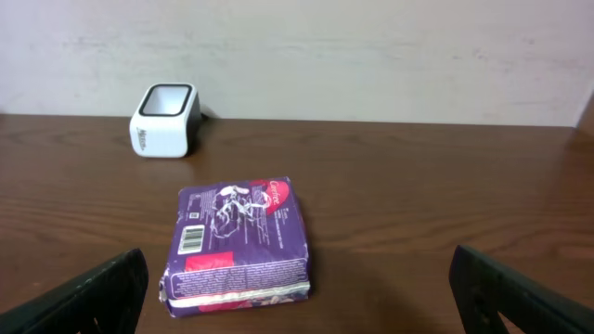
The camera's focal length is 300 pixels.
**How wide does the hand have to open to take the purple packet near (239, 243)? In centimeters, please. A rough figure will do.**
11cm

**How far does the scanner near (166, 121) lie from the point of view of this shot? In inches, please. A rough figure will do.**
17in

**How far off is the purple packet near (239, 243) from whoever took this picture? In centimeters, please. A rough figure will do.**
24cm

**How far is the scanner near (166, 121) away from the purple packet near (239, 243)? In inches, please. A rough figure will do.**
11in

